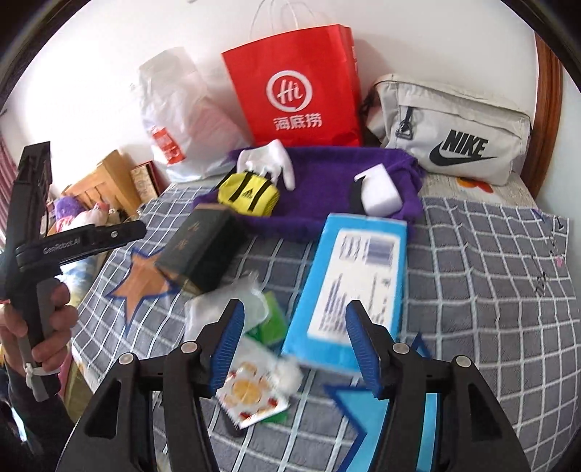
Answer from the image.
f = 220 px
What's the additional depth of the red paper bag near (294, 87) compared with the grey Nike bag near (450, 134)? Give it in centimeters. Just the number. 4.8
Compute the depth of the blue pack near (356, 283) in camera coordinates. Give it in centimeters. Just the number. 18.7
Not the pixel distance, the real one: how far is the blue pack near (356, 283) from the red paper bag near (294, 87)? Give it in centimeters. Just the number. 34.9
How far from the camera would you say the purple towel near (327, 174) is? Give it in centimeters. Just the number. 38.7
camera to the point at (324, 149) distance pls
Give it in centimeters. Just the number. 40.0
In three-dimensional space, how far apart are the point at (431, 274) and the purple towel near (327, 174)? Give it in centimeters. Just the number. 24.8
